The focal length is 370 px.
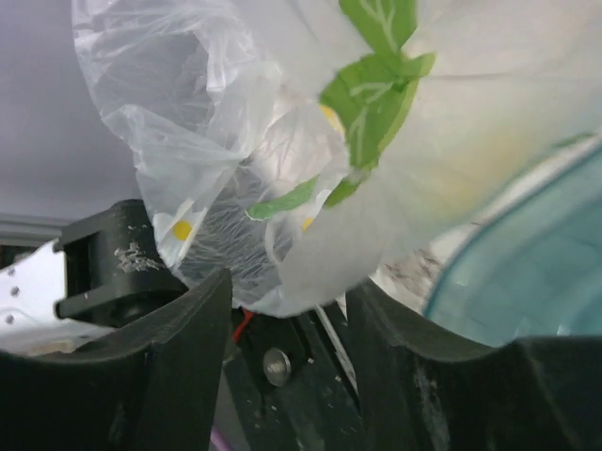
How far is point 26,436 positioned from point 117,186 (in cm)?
58.9

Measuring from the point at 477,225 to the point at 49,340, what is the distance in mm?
295

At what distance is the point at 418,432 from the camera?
2.39 inches

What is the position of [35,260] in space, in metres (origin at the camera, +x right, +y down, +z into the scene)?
(-0.182, 0.023, 0.247)

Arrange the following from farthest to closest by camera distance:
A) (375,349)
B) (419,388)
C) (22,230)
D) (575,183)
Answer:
(22,230) > (575,183) > (375,349) > (419,388)

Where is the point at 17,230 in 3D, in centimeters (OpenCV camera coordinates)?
(-41.6, 0.5, 53.0)

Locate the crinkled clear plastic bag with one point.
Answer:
(169, 85)

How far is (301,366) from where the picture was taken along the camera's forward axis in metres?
0.29

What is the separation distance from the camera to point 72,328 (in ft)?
0.80

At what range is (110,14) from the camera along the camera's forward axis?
0.18 meters

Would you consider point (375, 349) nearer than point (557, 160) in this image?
Yes

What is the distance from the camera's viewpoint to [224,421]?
35.2cm

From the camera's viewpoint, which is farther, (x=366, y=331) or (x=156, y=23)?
(x=156, y=23)

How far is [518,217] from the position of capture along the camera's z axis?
7.78 inches

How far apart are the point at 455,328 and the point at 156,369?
7.47 inches

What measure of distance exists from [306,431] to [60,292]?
0.661ft

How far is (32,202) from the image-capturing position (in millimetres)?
523

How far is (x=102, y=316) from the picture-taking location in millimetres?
237
